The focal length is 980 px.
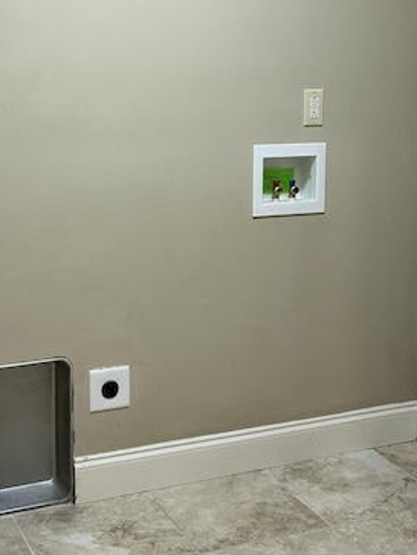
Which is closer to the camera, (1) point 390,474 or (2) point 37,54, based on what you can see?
(2) point 37,54

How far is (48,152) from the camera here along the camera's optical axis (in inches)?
105

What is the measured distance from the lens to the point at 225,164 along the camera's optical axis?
115 inches

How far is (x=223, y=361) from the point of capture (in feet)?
10.0

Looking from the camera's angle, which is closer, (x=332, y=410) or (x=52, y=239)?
(x=52, y=239)

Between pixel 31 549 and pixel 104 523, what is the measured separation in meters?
0.24

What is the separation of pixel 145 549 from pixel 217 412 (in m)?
0.54

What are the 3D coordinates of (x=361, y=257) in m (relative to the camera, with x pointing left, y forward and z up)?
(-0.49, 3.18, 0.07)

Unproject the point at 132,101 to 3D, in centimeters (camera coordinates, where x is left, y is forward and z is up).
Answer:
(22, 274, 50)

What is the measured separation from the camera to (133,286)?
288cm

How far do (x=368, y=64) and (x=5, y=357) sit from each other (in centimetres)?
142

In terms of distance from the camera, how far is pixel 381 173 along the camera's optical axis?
3145mm

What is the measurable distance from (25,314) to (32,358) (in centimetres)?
13

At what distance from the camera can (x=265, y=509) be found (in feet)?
9.55

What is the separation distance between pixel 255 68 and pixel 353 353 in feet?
3.29

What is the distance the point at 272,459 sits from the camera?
10.5ft

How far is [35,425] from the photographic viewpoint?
2.94m

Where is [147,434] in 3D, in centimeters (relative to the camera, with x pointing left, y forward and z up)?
(18, 300, -47)

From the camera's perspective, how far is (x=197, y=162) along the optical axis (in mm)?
2869

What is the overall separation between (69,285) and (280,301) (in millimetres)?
690
